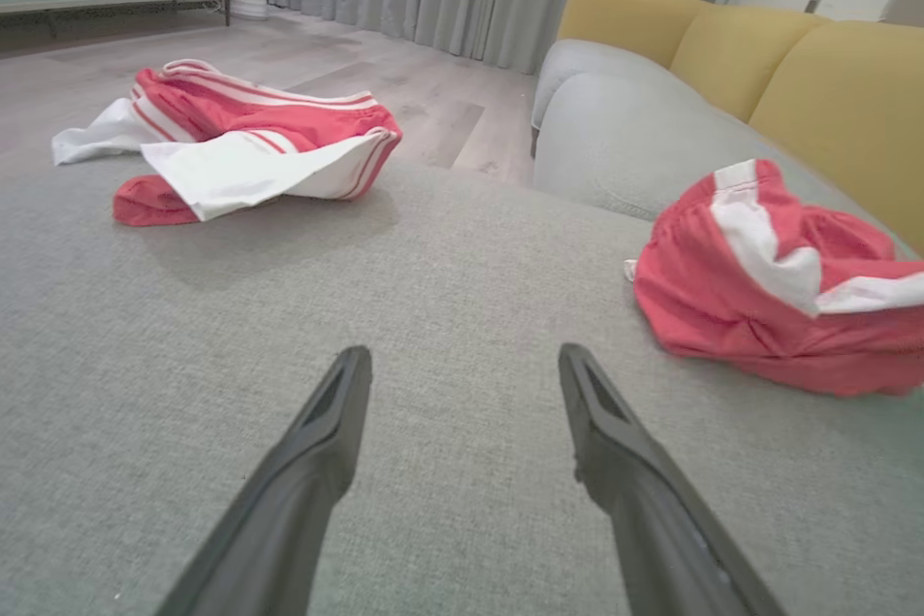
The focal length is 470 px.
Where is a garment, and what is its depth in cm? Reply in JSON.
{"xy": [779, 292], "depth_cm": 22.2}
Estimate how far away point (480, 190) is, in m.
0.41
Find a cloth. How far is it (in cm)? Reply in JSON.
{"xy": [240, 142], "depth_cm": 29.8}
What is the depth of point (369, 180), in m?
0.33
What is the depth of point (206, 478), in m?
0.16
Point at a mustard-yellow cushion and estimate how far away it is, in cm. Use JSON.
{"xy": [740, 40], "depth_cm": 169.3}
